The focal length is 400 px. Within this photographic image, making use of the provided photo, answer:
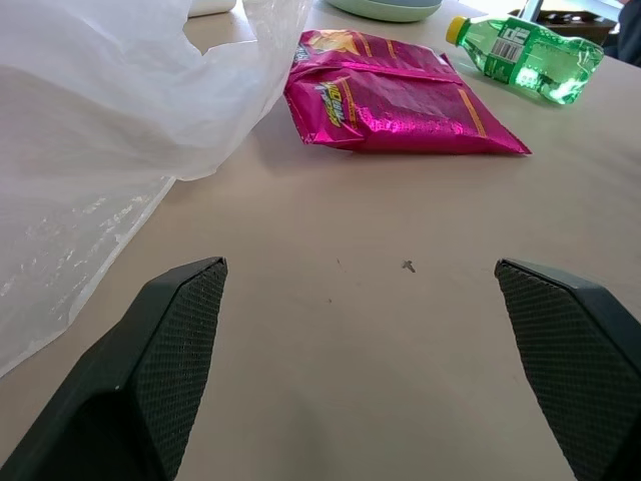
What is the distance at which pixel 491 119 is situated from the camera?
12.04 inches

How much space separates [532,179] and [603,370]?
25.3cm

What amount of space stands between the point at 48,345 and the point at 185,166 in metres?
0.11

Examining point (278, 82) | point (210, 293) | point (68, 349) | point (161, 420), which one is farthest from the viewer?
point (278, 82)

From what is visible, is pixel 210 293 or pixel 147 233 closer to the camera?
pixel 210 293

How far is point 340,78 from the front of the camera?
0.27m

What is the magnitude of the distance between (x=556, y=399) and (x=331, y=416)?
0.08 m

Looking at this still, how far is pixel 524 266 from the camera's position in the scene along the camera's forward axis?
9.3 cm

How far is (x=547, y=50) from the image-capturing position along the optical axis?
0.38 m

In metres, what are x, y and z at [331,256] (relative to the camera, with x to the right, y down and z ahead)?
(0.006, 0.007, 0.200)

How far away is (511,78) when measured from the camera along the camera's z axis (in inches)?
15.76

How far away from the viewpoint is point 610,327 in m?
0.07

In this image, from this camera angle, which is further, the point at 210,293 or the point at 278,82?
the point at 278,82

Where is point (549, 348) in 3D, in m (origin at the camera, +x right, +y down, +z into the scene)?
(0.047, 0.022, 0.081)

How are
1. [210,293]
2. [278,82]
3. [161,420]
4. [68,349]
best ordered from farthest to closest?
[278,82] → [68,349] → [210,293] → [161,420]

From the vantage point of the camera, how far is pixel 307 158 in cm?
26.4

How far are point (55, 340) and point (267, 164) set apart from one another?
0.490 feet

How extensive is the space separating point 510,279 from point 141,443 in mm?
87

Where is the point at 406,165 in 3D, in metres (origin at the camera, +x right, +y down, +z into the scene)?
(0.060, -0.054, 0.276)

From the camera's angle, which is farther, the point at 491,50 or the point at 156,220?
the point at 491,50

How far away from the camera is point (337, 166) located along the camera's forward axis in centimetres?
26.3

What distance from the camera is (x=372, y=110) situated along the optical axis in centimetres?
26.0
